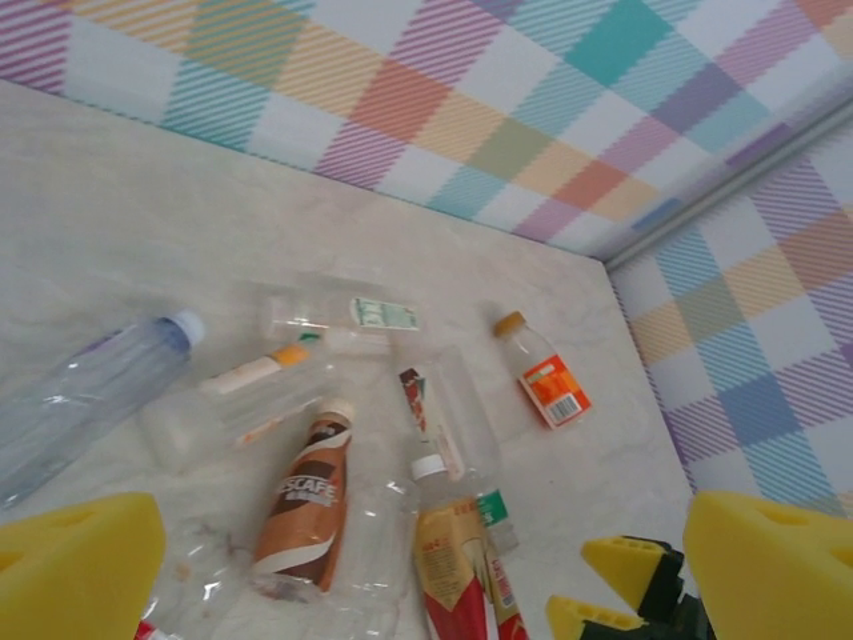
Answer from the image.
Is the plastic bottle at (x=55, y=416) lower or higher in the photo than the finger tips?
In the photo, the plastic bottle at (x=55, y=416) appears higher than the finger tips.
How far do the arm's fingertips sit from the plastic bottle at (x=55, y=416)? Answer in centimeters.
The fingertips are 32.3 cm from the plastic bottle at (x=55, y=416).
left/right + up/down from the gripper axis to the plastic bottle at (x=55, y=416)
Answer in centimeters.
The alignment correction needed for the plastic bottle at (x=55, y=416) in the gripper frame is 22.6 cm left and 12.2 cm down.
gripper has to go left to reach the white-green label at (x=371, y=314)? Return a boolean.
true
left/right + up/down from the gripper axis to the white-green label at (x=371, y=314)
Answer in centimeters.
To line the gripper up with the white-green label at (x=371, y=314) in its own frame, it should move 4.5 cm left and 14.0 cm down.
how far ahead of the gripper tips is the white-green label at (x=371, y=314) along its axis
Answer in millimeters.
Something like 384 mm.
